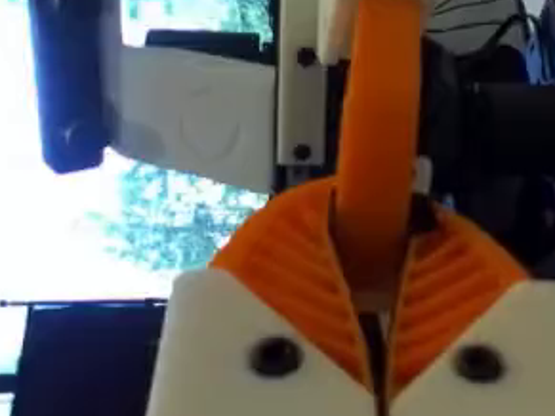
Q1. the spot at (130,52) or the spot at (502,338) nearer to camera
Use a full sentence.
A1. Of the spot at (130,52) and the spot at (502,338), nearest the camera position is the spot at (502,338).

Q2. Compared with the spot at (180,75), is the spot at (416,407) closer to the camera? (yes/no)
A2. Yes

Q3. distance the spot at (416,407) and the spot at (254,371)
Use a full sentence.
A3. The distance from the spot at (416,407) to the spot at (254,371) is 32 millimetres.

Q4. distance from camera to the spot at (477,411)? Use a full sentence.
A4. The camera's distance to the spot at (477,411) comes out to 122 millimetres.

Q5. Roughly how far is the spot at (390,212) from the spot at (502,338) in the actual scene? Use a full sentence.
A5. Taking depth into account, the spot at (390,212) and the spot at (502,338) are 47 millimetres apart.

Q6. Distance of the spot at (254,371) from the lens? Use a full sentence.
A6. The distance from the camera to the spot at (254,371) is 137 millimetres.

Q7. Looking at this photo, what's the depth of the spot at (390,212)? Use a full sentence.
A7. Along the camera's viewing axis, the spot at (390,212) is 177 millimetres out.

